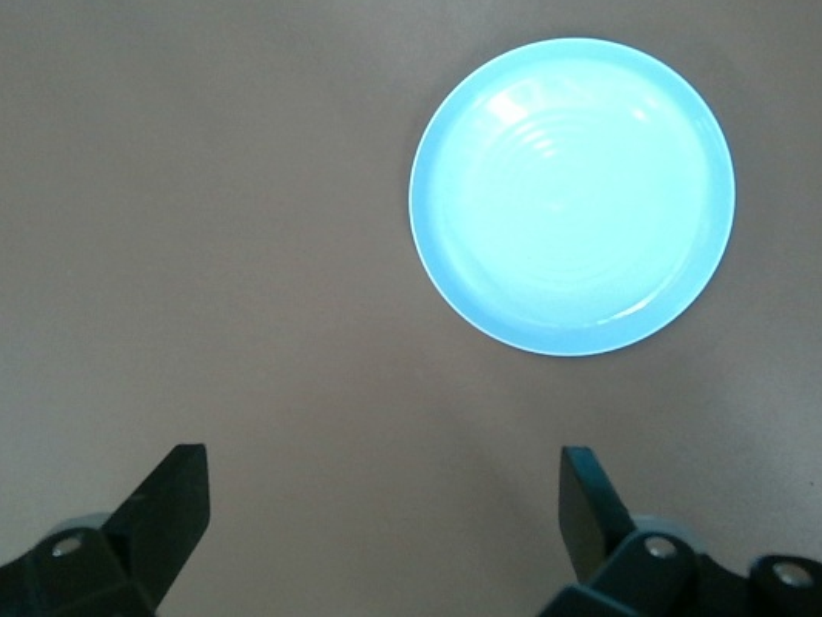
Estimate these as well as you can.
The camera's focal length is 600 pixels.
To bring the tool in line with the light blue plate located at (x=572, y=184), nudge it right.
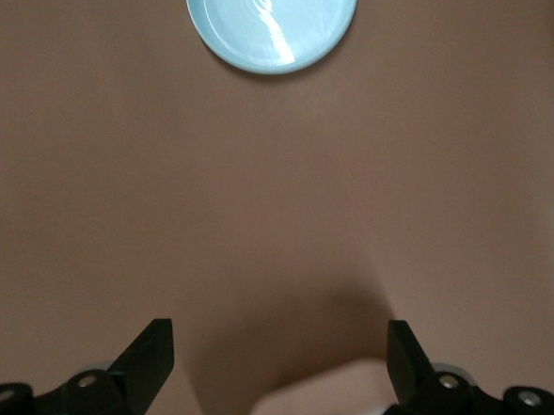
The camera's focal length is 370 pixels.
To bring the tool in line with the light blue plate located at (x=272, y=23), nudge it left.
